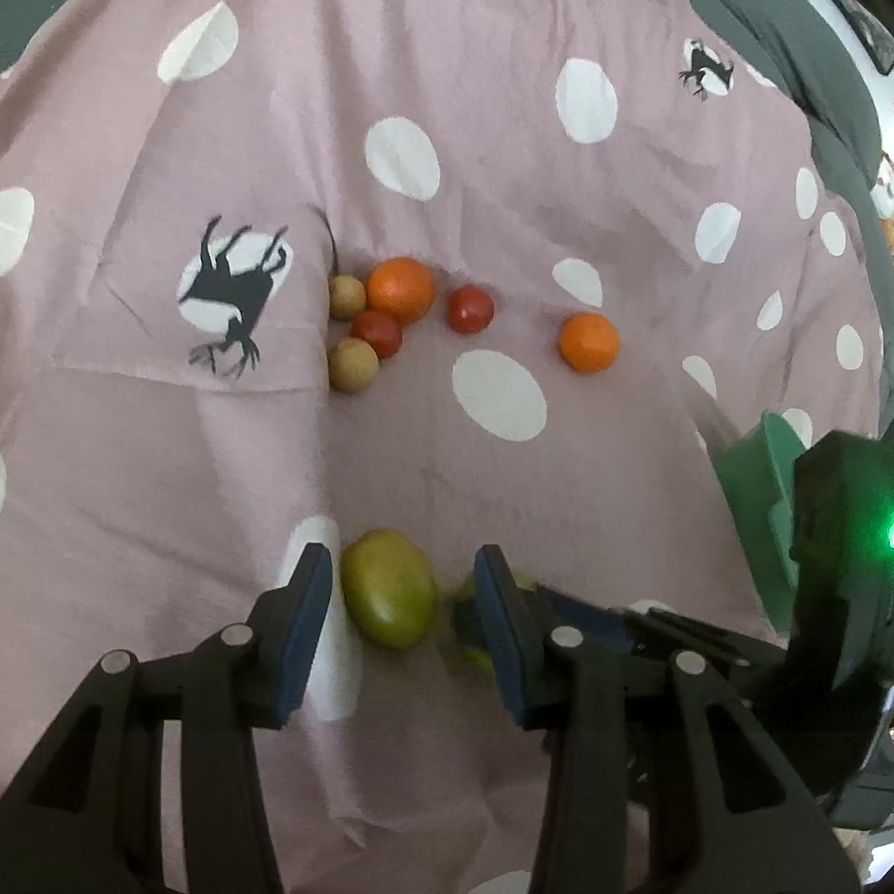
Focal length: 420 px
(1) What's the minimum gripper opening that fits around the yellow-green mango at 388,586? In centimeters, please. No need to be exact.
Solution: 3 cm
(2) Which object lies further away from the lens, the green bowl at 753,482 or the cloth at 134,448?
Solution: The green bowl
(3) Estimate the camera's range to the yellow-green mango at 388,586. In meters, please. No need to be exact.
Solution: 0.14 m
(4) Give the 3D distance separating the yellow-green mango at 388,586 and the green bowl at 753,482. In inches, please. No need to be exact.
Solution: 11 in
